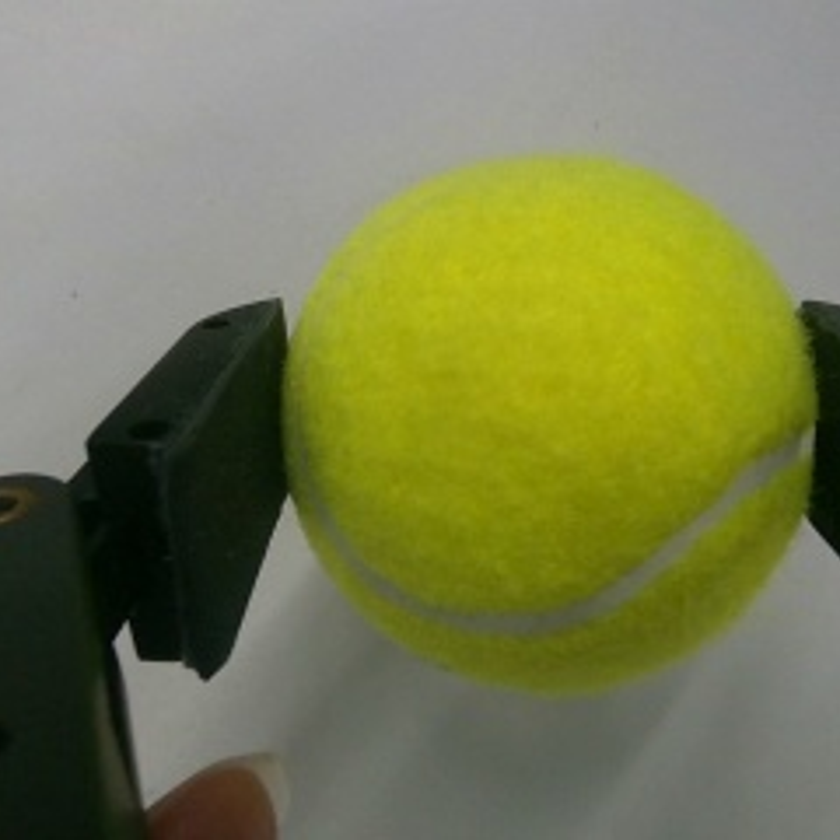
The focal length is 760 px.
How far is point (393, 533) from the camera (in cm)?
6.7
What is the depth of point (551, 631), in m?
0.070
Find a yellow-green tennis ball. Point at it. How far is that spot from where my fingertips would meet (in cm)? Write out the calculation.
Where the fingertips would meet: at (523, 387), depth ≈ 10.8 cm
Yellow-green tennis ball: at (547, 386), depth ≈ 6.2 cm
Forward = object depth - fingertip depth = 6.2 - 10.8 = -4.6 cm
Right of the fingertips ≈ 0.0 cm
Down from the fingertips ≈ 0.2 cm
Distance = √(forward² + right² + down²) = √((-4.6)² + 0.0² + 0.2²) = 4.6 cm
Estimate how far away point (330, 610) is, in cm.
14.3
